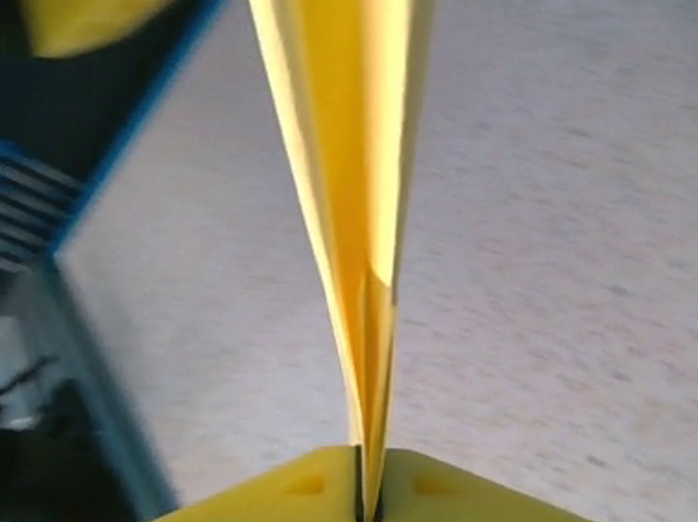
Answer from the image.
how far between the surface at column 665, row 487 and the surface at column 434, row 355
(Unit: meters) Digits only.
0.130
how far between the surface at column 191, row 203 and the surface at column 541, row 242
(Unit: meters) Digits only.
0.332
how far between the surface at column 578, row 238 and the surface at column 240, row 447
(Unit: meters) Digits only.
0.239
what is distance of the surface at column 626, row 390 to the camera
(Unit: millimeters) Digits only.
305
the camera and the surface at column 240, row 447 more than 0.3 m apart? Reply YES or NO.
YES
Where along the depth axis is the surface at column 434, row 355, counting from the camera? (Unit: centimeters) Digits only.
37.7
